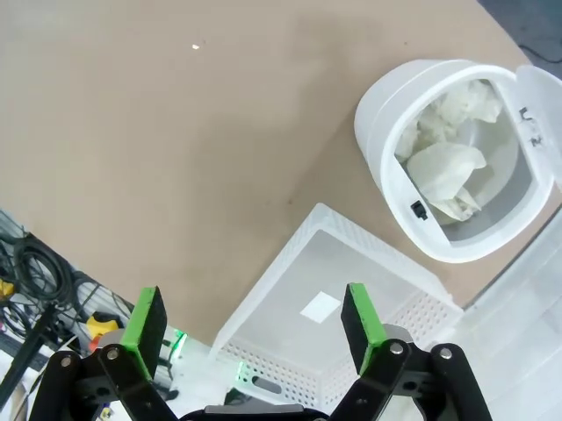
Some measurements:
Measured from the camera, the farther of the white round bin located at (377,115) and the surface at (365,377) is the white round bin located at (377,115).
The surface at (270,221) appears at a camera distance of 366 millimeters.
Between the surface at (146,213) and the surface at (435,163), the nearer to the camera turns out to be the surface at (435,163).
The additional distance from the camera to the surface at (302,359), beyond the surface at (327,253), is 102 millimeters.
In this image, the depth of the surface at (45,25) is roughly 263 millimeters.
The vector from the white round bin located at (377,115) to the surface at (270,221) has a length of 191 millimeters.
